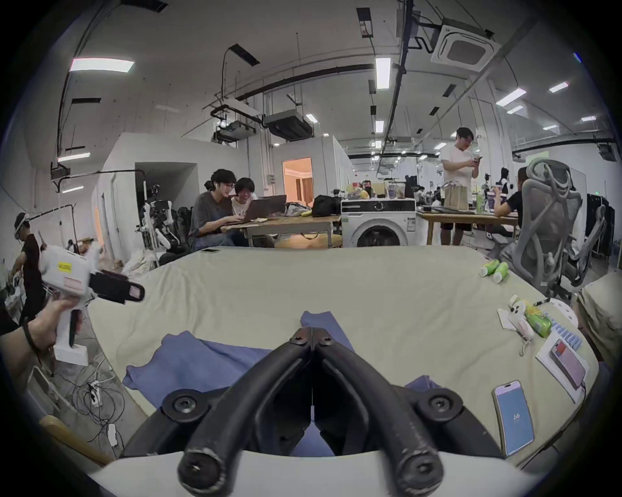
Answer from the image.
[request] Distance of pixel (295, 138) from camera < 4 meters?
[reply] No.
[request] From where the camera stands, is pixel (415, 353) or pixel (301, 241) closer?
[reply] Pixel (415, 353).
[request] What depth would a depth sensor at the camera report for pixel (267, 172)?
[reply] 6.05 meters.
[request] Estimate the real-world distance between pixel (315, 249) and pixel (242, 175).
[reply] 5.81 meters.
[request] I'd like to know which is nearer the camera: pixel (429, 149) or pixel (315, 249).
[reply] Pixel (315, 249).
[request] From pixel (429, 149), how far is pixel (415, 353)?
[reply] 9.74 meters.
